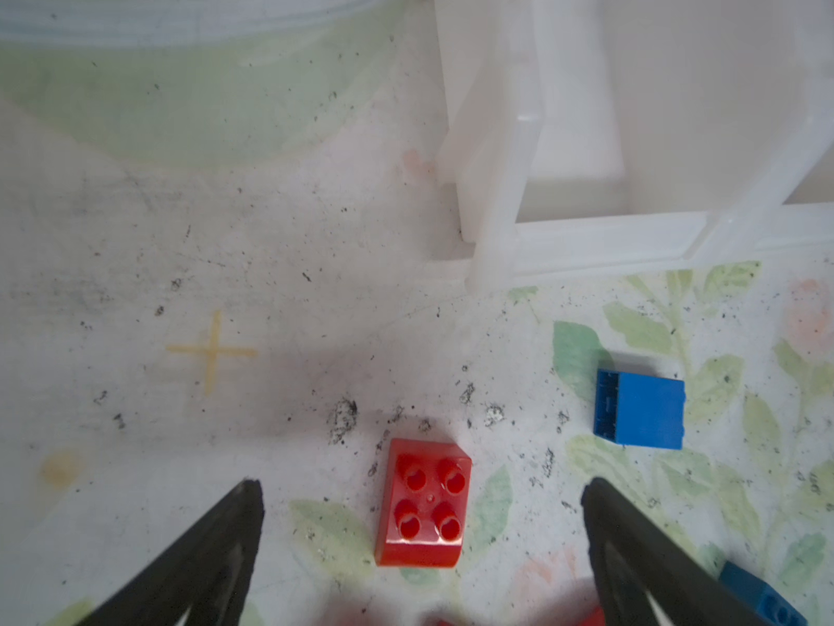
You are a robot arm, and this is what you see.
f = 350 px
Query: If you edit the photo so the red lego at [421, 525] and the blue brick at [640, 402] trade places, would the red lego at [421, 525] then be on the right or left of the blue brick at [640, 402]?
Result: right
Query: Using column numbers that increase to the right, is the column of the red lego at [421, 525] the smaller number compared with the blue brick at [640, 402]?
Result: yes
Query: If you crop this photo from the bottom edge upward, is the blue brick at [640, 402] the last of the two to be cut away, compared with the red lego at [421, 525]?
Result: yes
